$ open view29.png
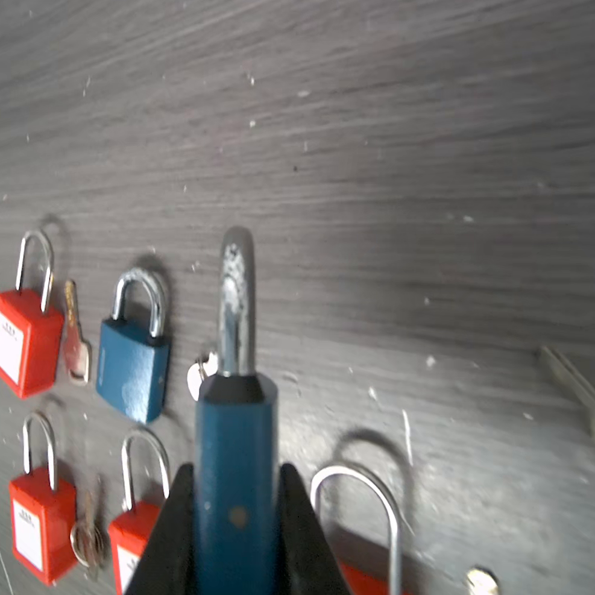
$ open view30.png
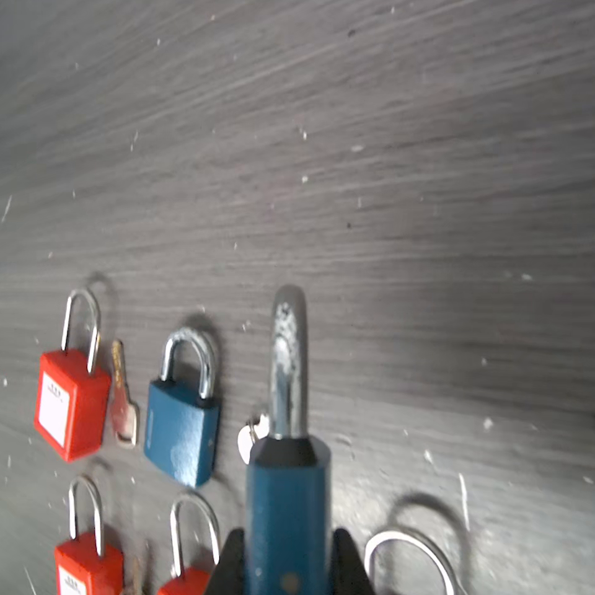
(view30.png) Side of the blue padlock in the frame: left.
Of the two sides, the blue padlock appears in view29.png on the left.
